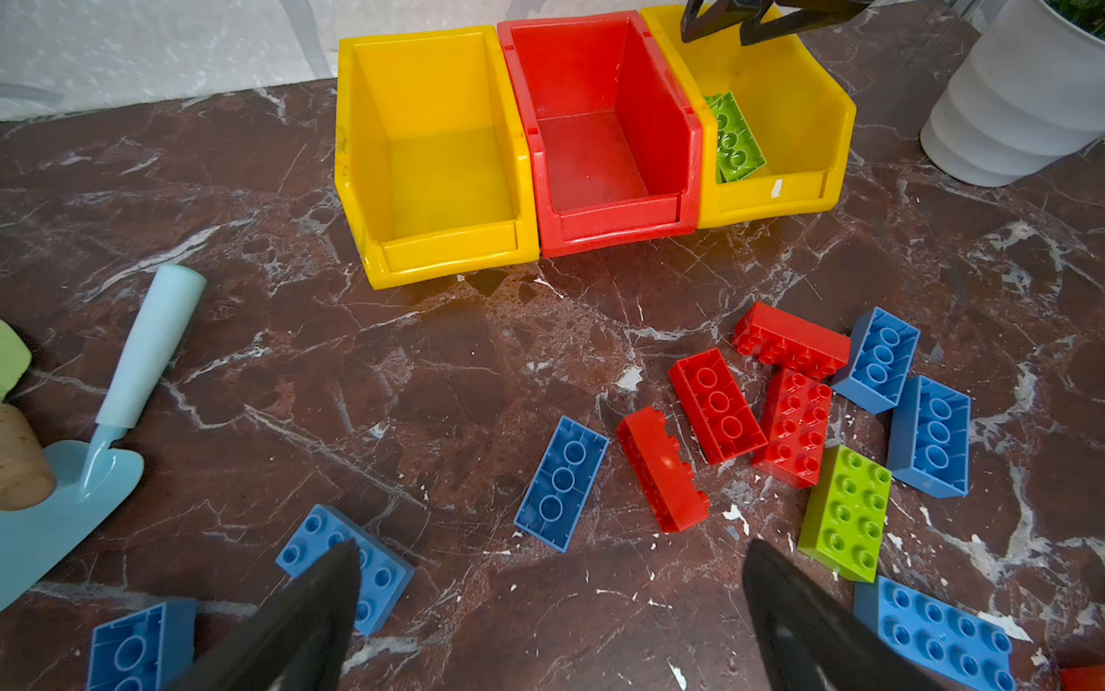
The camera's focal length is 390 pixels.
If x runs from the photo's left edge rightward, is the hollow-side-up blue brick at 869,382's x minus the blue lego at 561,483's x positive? yes
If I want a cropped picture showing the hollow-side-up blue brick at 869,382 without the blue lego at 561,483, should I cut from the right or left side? left
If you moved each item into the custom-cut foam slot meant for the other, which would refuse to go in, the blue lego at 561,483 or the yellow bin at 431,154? the yellow bin
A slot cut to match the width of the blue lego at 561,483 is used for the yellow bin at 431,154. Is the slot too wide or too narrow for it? too narrow
